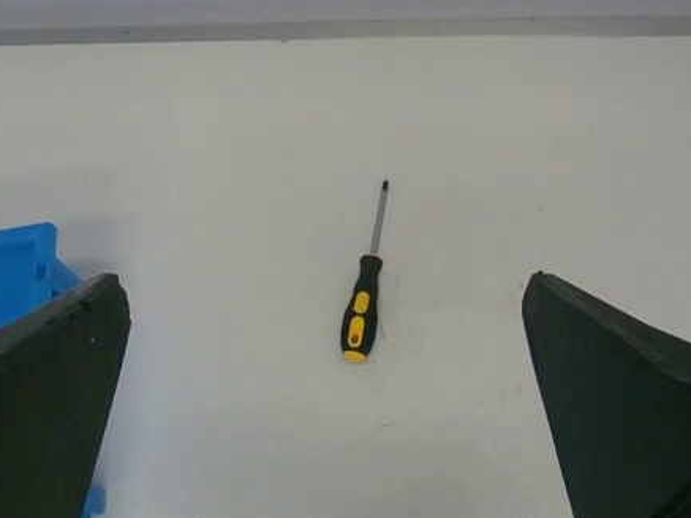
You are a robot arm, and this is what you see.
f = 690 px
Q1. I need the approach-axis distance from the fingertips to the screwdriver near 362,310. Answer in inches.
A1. ~7.0in

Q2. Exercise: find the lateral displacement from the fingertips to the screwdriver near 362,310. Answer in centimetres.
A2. 2.3cm right

